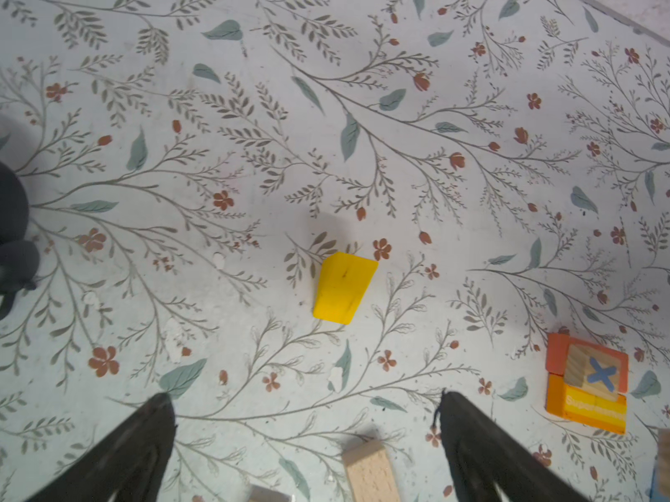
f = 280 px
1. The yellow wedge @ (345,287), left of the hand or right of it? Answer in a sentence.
Compared with the jaws, the yellow wedge @ (345,287) is off to the right.
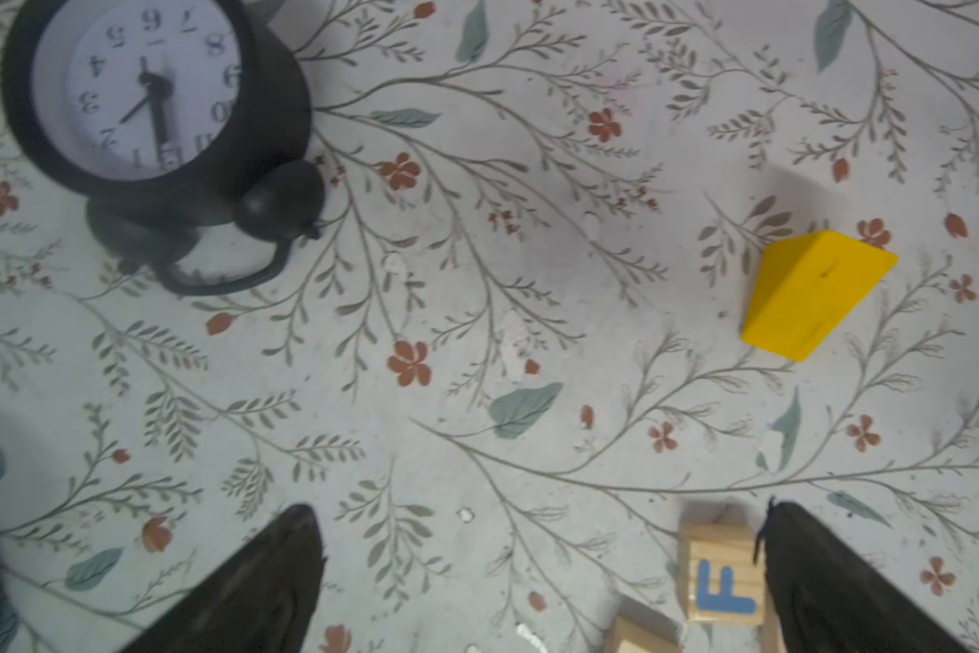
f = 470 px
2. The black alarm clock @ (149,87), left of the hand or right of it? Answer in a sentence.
Compared with the jaws, the black alarm clock @ (149,87) is off to the left.
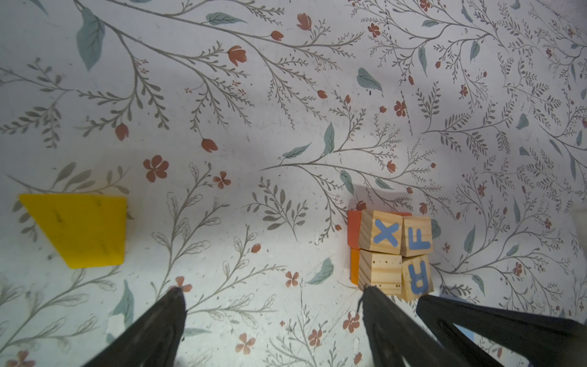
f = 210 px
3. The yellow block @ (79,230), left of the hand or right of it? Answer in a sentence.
Compared with the jaws, the yellow block @ (79,230) is off to the left.
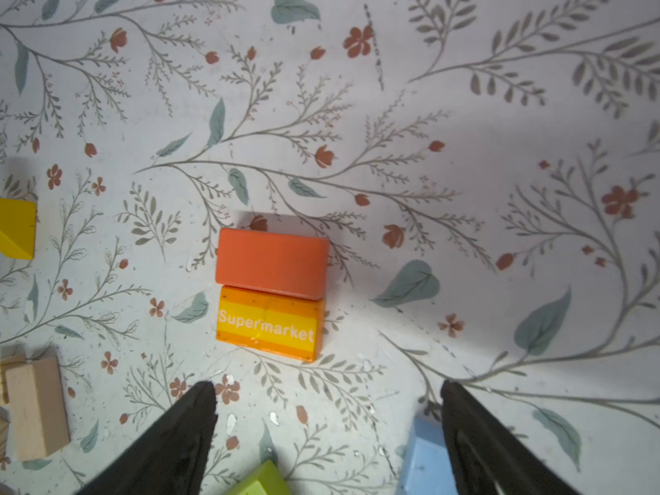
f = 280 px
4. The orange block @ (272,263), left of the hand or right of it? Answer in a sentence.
Compared with the jaws, the orange block @ (272,263) is off to the left.
